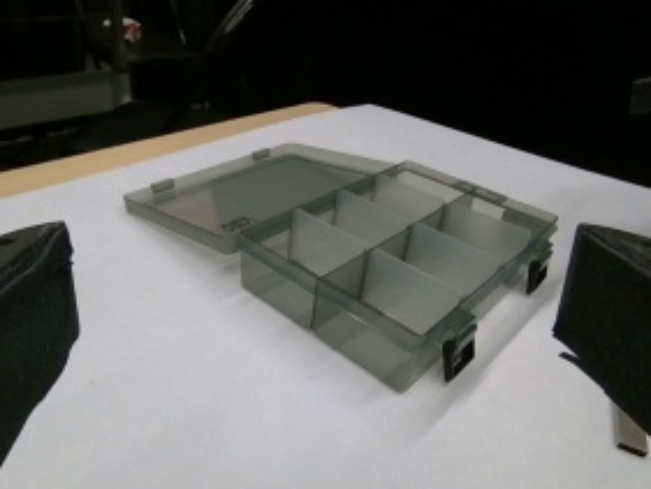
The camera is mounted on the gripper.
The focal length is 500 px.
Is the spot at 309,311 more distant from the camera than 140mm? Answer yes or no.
Yes
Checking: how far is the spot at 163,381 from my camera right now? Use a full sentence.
The spot at 163,381 has a depth from the camera of 250mm.
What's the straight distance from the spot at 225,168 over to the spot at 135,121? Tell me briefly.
Straight-line distance, the spot at 225,168 to the spot at 135,121: 785mm.
